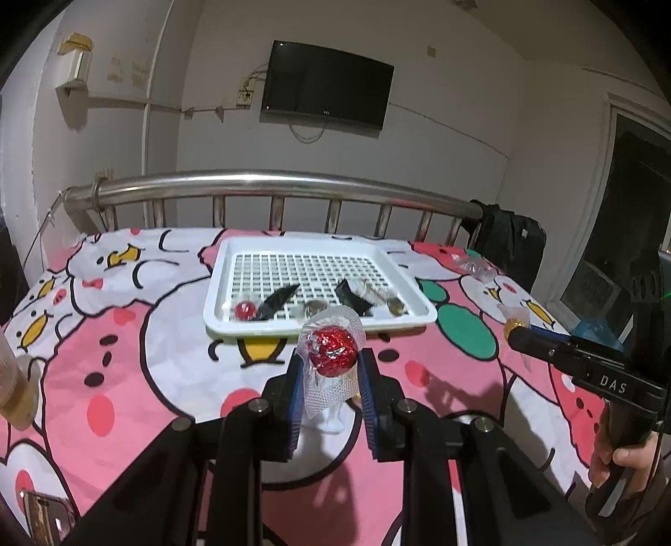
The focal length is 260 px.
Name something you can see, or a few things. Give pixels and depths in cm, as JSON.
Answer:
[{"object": "black bag", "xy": [512, 244], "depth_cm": 78.9}, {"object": "steel headboard rail", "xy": [273, 183], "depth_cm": 51.6}, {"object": "small red candy", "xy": [245, 310], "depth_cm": 30.6}, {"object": "red foil candy ball", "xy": [334, 351], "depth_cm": 11.6}, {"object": "white slotted tray", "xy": [308, 273], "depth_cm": 43.9}, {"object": "pink cartoon bedsheet", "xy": [126, 357], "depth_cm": 22.0}]

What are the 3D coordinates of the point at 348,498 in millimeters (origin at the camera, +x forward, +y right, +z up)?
(166, 15, -177)

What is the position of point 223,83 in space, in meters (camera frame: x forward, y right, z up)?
(1.024, -0.616, 1.176)

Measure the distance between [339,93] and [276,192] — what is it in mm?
1149

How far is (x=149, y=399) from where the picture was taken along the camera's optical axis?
19.6cm

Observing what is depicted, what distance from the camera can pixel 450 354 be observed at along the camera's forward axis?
1.116 ft

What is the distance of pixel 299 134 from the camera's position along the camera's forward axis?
136.0cm

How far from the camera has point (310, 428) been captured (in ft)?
0.727

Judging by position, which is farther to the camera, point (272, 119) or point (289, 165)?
point (289, 165)

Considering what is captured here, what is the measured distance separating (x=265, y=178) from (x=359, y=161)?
1.249m

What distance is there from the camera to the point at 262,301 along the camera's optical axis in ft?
1.161

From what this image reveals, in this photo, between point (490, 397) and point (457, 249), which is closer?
point (490, 397)

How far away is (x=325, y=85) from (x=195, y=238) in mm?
1271

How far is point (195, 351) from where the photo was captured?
26.5 centimetres

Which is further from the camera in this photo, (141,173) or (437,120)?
(437,120)

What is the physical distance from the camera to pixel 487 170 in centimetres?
181.2

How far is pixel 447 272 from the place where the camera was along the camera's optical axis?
1.880 ft

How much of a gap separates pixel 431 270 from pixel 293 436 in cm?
55.1
